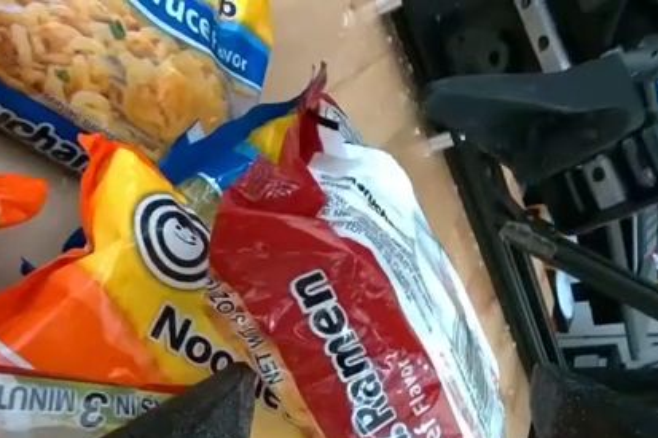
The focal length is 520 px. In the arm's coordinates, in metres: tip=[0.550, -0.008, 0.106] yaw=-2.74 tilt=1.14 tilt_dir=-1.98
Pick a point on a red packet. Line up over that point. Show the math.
Red packet: pixel (376, 319)
Spot straight below the gripper: (366, 384)
Offset right in the image ≈ -0.003 m
Offset up in the image ≈ 0.014 m
Image right, in the arm's axes = (cos(yaw), sin(yaw)) = (cos(-2.74), sin(-2.74)) = (-0.920, -0.391)
Image up, in the arm's axes = (-sin(yaw), cos(yaw)) = (0.391, -0.920)
Move = offset right × image right + offset up × image up = -0.003 × (-0.920, -0.391) + 0.014 × (0.391, -0.920) = (0.008, -0.012) m
New position = tip + move = (0.550, -0.008) + (0.008, -0.012) = (0.558, -0.020) m
Length of the move = √(0.008² + (-0.012)²) = 0.014 m
Lined up before the move (within 0.02 m)? 0.014 < 0.02, so yes
